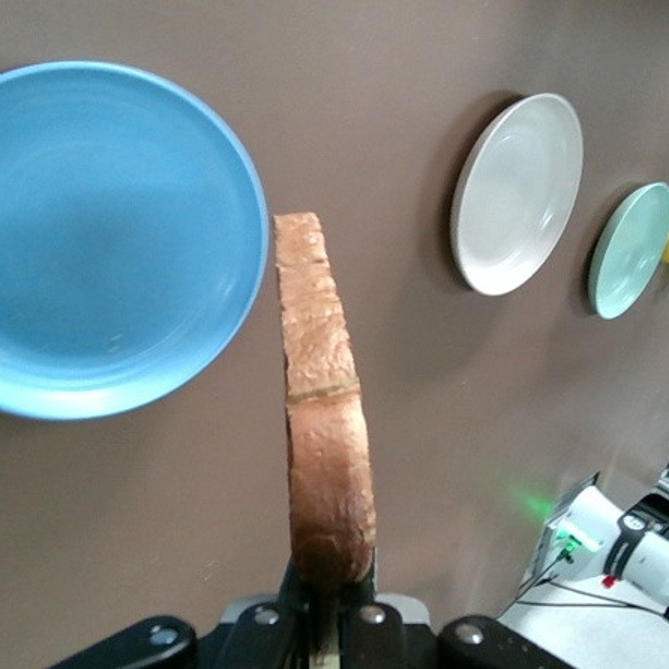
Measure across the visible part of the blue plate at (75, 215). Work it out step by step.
Physical size ≈ 19.3 cm
Edges: (76, 62), (76, 417)
Size in pixels = 417 - 62 = 355 px
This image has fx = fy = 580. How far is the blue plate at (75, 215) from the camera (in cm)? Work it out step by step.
Distance = focal length × physical size / size in pixels = 580 × 19.3 / 355 = 31.5 cm
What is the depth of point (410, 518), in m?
0.742
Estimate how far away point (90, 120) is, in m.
0.297
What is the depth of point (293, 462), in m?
0.125
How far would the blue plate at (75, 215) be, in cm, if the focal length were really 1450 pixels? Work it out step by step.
Distance = focal length × physical size / size in pixels = 1450 × 19.3 / 355 = 78.8 cm
